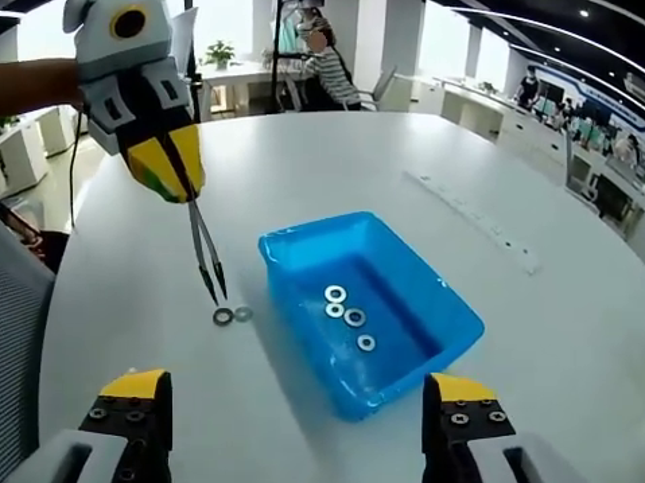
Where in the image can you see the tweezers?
(201, 236)

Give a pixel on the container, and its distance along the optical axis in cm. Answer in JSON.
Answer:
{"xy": [407, 351], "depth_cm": 22.0}

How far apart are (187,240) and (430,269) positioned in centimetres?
26.2

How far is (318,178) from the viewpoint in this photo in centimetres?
45.5

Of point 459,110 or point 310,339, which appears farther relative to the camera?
point 459,110

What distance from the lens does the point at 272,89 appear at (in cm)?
179.5

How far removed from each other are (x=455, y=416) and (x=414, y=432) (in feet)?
0.30

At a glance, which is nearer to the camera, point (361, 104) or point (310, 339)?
point (310, 339)

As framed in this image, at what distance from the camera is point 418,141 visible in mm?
690

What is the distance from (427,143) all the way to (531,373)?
2.078 ft

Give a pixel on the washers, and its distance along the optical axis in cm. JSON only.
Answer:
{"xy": [225, 314], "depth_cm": 23.5}

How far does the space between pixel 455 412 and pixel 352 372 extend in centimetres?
11.0

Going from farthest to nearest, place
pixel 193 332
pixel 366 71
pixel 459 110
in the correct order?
pixel 366 71 → pixel 459 110 → pixel 193 332

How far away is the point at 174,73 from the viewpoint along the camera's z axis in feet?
0.56

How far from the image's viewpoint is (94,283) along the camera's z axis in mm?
236

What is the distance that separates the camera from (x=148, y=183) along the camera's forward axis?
14.9 cm

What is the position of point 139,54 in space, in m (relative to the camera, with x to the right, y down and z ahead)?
(-0.131, -0.141, 0.143)

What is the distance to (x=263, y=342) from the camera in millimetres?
218

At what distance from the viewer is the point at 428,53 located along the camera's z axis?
3721mm

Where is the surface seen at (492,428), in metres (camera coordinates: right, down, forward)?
(0.074, 0.078, 0.085)
